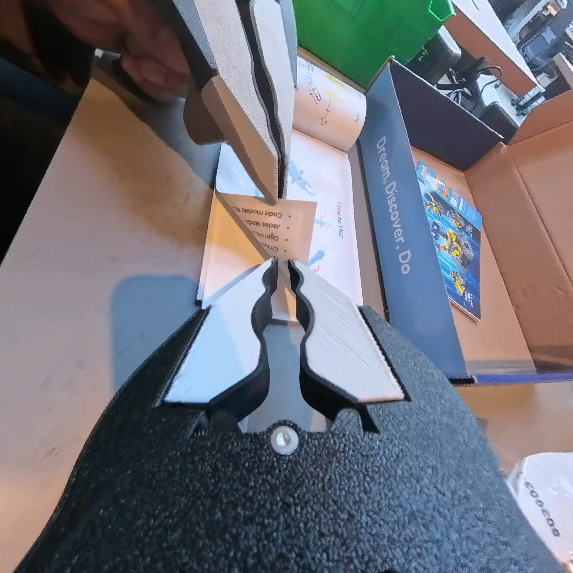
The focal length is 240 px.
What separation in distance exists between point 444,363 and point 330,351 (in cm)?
13.1

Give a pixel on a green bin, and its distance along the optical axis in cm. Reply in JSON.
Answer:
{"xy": [356, 31], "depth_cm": 28.5}

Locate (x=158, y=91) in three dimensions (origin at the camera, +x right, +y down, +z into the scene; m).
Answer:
(-0.090, -0.137, 0.170)

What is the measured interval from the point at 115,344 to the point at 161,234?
7.2 cm

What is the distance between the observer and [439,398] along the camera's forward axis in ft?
0.211

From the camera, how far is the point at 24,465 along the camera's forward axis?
0.334ft

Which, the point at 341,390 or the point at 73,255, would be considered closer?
the point at 341,390

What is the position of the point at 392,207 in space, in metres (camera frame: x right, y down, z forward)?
(0.099, -0.074, 0.224)

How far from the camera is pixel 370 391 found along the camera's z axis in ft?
0.216

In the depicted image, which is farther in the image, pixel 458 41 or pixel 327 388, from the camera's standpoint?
pixel 458 41

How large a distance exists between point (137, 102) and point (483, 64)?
51.7 cm

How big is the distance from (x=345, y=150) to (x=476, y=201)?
0.807 feet

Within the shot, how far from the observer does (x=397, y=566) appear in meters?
0.037

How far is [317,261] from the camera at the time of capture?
0.657 feet

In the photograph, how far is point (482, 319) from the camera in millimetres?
272

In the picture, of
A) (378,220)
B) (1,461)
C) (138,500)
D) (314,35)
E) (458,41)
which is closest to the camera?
(138,500)

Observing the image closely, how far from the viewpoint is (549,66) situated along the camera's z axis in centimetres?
323.8

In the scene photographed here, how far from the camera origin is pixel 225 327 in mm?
86
